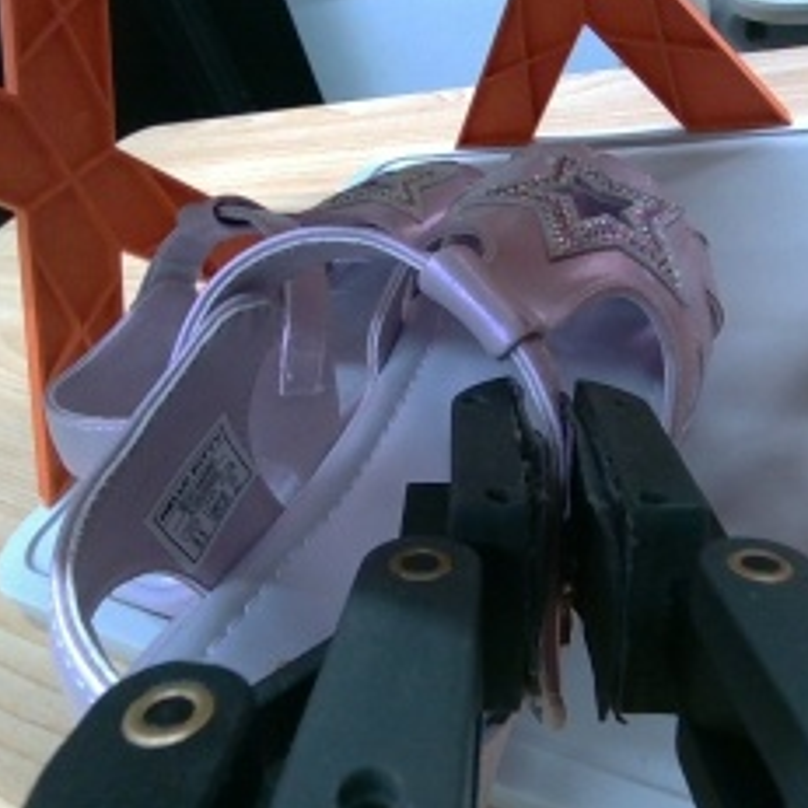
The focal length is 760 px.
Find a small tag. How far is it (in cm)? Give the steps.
Position in the image: (208, 487)
Edges: (171, 543), (236, 443)
Span in the image = √((236 − 171)² + (543 − 443)²) = 119 px
Actual span ≈ 2.4 cm
Distance from the camera = focal length × actual span ÷ span in the image = 760 × 2.4 ÷ 119 = 15.3 cm
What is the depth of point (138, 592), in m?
0.20
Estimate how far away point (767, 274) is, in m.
0.23
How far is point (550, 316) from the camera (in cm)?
11.8
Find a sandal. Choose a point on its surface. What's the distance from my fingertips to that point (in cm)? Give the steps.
Where the fingertips would meet: pixel (538, 439), depth ≈ 11.2 cm
Sandal: pixel (491, 320), depth ≈ 10.3 cm
Ahead = object depth − fingertip depth = 10.3 − 11.2 = -0.9 cm
Right of the fingertips ≈ -0.7 cm
Down from the fingertips ≈ -1.7 cm
Total distance = √(ahead² + right² + down²) = √((-0.9)² + (-0.7)² + (-1.7)²) = 2.0 cm
